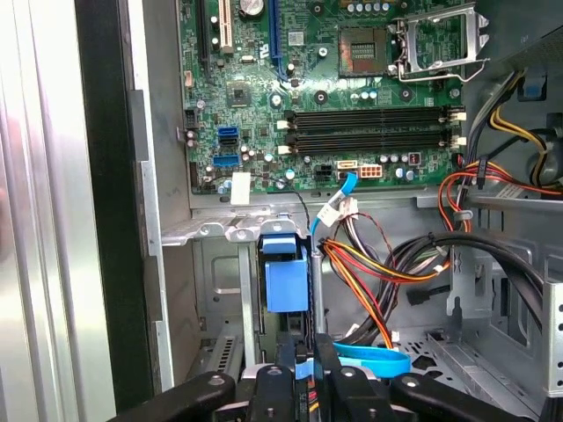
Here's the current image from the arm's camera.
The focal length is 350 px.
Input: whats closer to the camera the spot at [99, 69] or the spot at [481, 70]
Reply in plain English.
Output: Looking at the spot at [99, 69] and the spot at [481, 70], the camera sits closer to the spot at [99, 69].
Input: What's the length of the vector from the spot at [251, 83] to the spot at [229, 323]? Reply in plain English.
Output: A string stretched from the spot at [251, 83] to the spot at [229, 323] would measure 22.5 centimeters.
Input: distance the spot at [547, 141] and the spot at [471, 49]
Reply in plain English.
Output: The estimated distance from the spot at [471, 49] to the spot at [547, 141] is 12.0 centimeters.
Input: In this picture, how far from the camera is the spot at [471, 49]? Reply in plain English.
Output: The spot at [471, 49] lies at roughly 28.3 centimeters from the camera.
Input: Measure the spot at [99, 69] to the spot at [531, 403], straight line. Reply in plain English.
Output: A straight line from the spot at [99, 69] to the spot at [531, 403] would be 32.8 centimeters long.
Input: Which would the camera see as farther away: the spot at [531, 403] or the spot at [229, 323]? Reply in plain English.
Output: Of the spot at [531, 403] and the spot at [229, 323], the camera is farther from the spot at [229, 323].
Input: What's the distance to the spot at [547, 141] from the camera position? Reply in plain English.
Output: The spot at [547, 141] lies at roughly 32.0 centimeters from the camera.
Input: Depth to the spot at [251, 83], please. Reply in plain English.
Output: The distance from the camera to the spot at [251, 83] is 30.5 centimeters.
